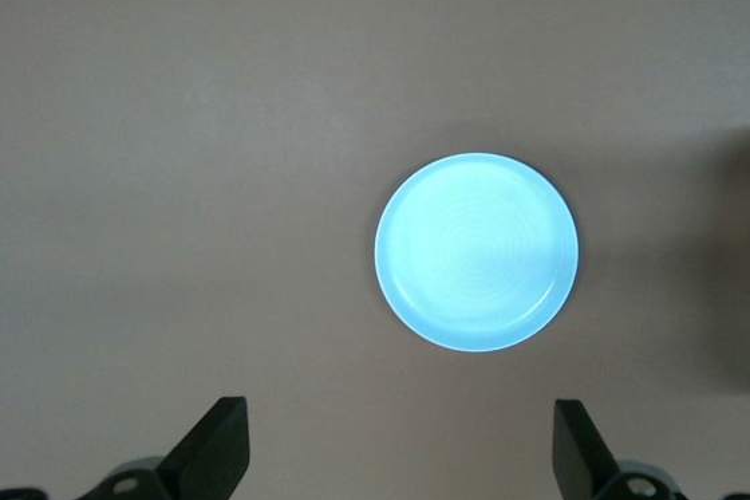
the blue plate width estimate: 7.3 in
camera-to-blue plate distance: 19.3 in
